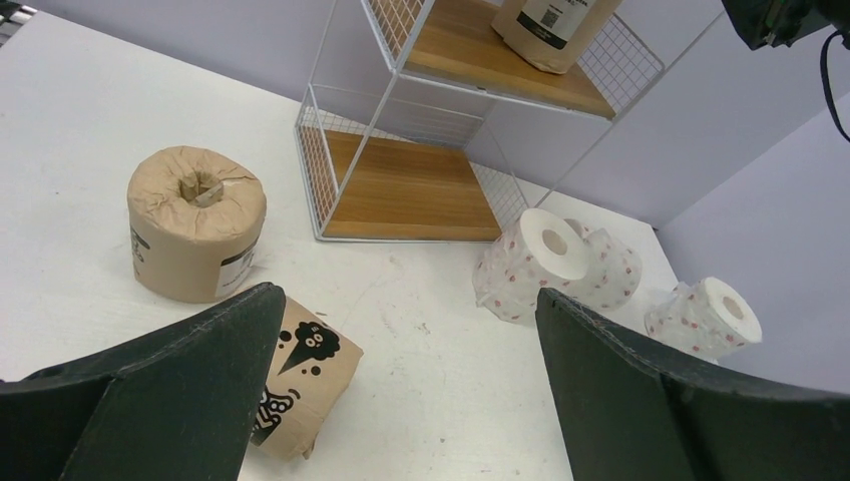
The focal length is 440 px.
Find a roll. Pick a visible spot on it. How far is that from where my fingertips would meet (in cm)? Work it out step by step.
Where the fingertips would meet: at (407, 295), depth ≈ 14.9 cm
Roll: at (172, 204), depth ≈ 34.1 cm
Ahead = object depth - fingertip depth = 34.1 - 14.9 = 19.2 cm
Right of the fingertips ≈ -19.2 cm
Down from the fingertips ≈ -4.9 cm
Straight-line distance = √(ahead² + right² + down²) = √(19.2² + (-19.2)² + (-4.9)²) = 27.6 cm
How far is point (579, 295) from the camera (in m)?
0.622
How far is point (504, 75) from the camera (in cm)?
43.5
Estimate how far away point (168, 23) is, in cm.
57.0
